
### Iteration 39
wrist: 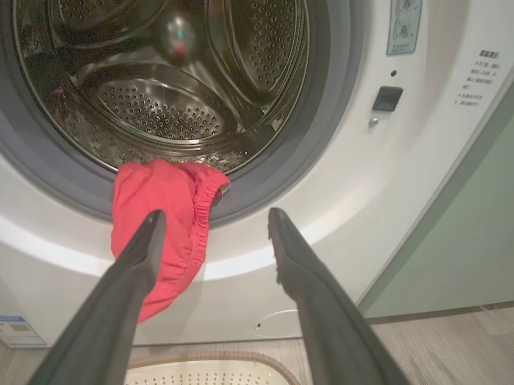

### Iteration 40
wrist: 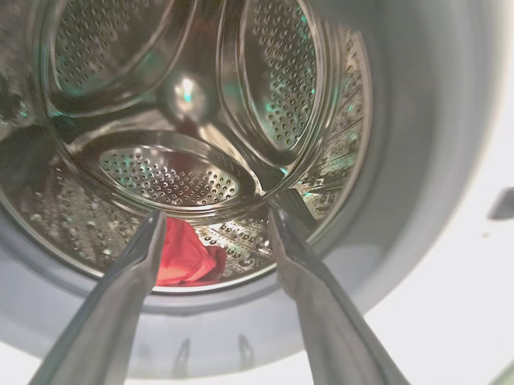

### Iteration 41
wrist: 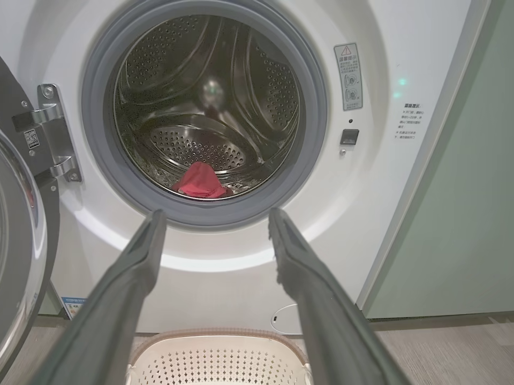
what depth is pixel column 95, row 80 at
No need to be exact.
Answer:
31 cm
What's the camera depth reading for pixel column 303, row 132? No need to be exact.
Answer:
38 cm
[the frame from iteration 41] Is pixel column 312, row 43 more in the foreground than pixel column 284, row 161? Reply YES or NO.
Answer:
YES
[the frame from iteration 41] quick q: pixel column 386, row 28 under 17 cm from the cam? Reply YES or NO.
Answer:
NO
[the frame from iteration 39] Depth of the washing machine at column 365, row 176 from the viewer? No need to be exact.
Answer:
31 cm
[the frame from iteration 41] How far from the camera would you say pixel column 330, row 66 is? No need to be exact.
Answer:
33 cm
